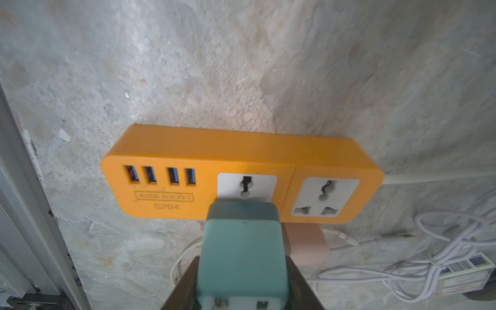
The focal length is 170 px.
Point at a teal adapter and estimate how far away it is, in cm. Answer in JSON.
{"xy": [241, 241], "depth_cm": 7.8}
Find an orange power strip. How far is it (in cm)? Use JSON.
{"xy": [241, 158], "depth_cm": 9.0}
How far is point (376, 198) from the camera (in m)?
0.16
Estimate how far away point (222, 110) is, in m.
0.11
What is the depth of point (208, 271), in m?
0.07
